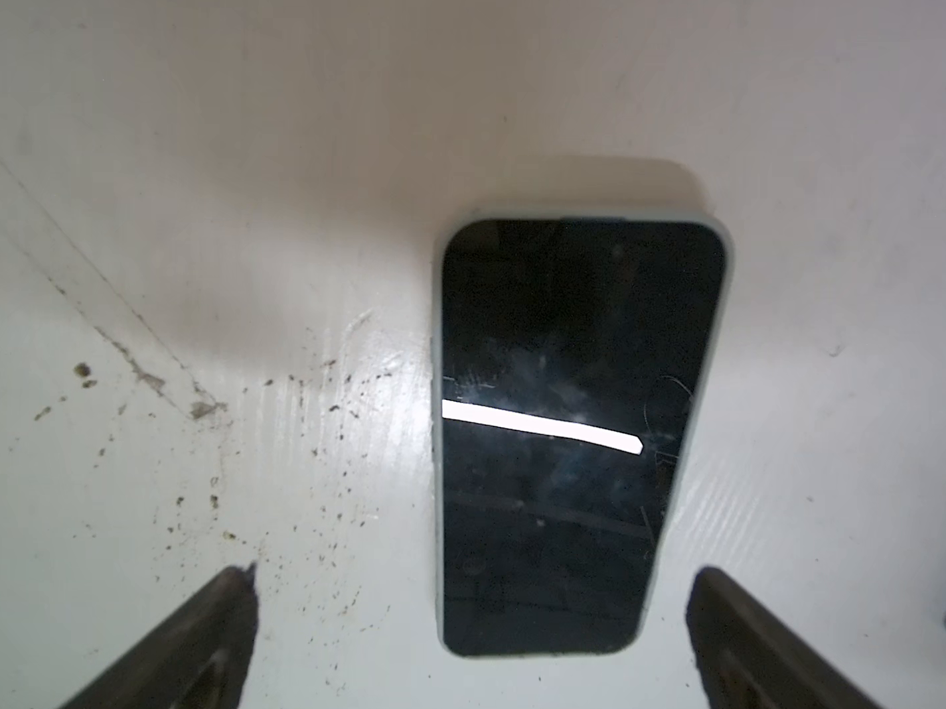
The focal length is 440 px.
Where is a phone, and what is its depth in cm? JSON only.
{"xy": [578, 306], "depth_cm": 11.6}
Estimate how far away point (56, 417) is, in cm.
12.6
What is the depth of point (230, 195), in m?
0.107
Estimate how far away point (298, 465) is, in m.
0.137
